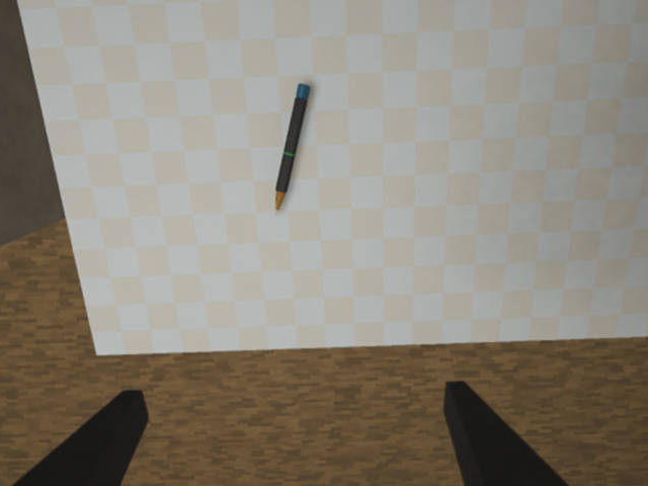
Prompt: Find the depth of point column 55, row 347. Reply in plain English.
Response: 1274 millimetres or so.

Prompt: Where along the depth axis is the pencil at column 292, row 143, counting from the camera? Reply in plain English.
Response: It's 303 millimetres away.

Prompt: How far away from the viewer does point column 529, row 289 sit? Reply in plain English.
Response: The depth is 340 millimetres.

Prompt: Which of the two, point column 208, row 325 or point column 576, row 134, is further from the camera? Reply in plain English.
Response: Point column 208, row 325 is further.

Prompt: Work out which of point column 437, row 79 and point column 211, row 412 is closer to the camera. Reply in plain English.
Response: Closer: point column 437, row 79

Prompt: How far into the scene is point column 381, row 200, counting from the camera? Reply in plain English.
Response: Approximately 322 millimetres.

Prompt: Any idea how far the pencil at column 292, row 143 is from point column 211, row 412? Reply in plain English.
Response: Roughly 1216 millimetres.

